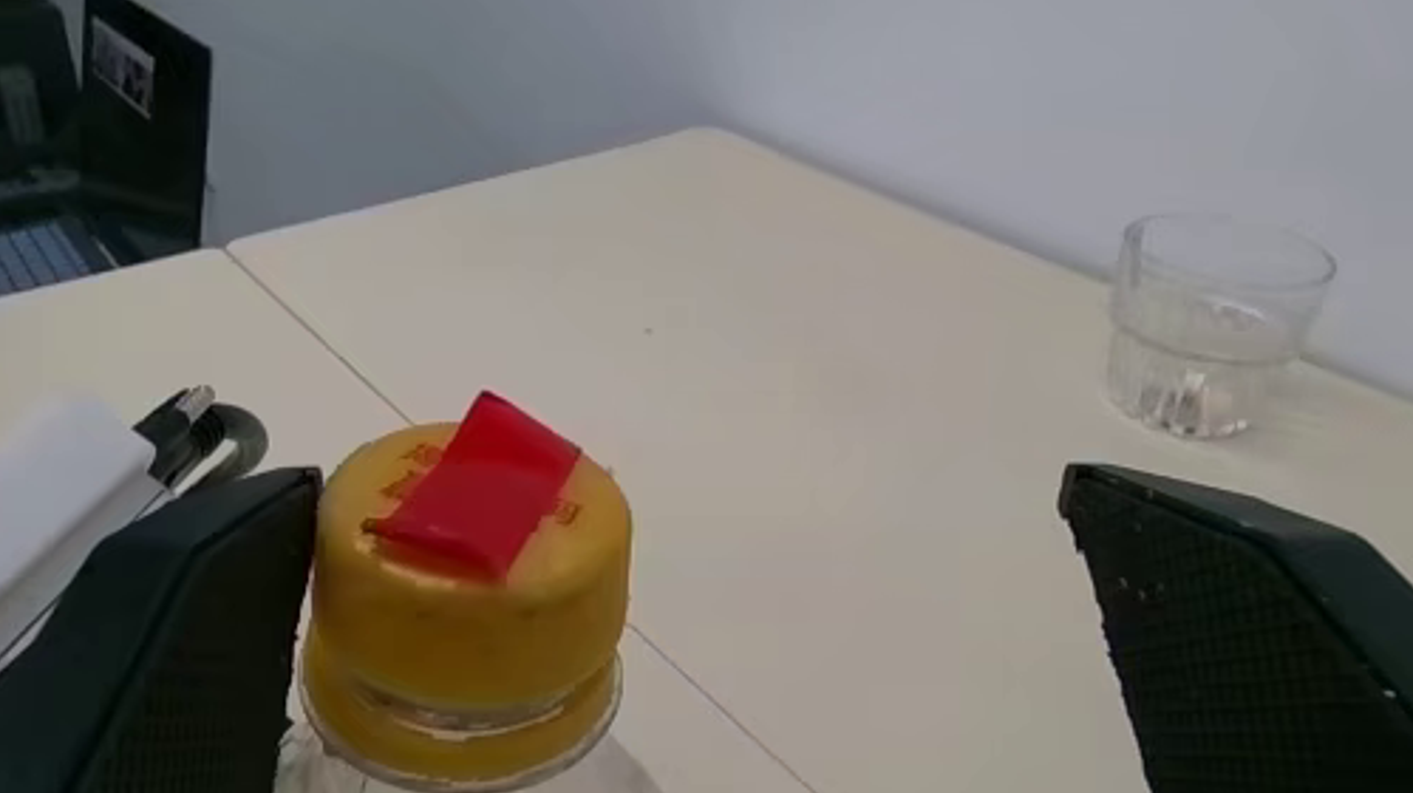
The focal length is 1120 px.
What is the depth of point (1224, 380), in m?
0.476
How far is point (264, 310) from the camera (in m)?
0.583
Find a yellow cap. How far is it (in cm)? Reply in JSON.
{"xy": [412, 635], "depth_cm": 8.8}
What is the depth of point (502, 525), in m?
0.091
